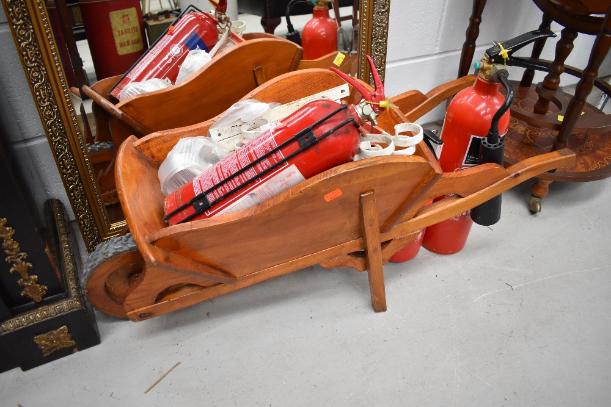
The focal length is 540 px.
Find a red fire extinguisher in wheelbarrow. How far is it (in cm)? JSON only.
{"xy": [280, 156], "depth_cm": 103.0}
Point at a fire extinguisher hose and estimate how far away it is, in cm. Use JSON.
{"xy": [299, 137], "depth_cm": 101.7}
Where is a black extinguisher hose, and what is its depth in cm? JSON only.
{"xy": [493, 155], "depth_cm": 120.1}
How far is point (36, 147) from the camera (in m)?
1.37
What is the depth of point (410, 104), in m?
1.44
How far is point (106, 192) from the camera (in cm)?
136.9
